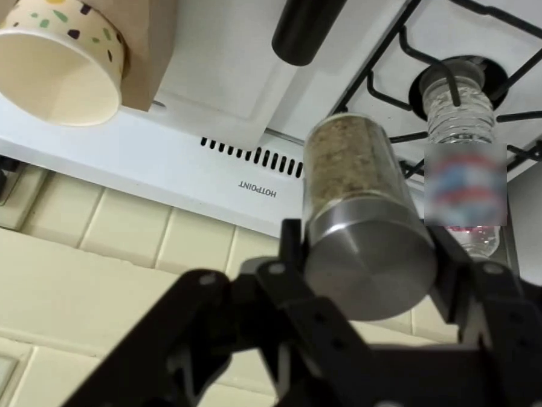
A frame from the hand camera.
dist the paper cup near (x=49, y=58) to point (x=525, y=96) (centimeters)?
44.9 cm.
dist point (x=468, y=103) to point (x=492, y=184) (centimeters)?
9.5 cm.
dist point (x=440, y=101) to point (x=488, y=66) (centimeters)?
6.3 cm.
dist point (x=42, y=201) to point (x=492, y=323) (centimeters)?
51.7 cm.
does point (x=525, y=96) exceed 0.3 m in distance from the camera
Yes.
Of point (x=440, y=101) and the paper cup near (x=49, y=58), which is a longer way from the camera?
Point (x=440, y=101).
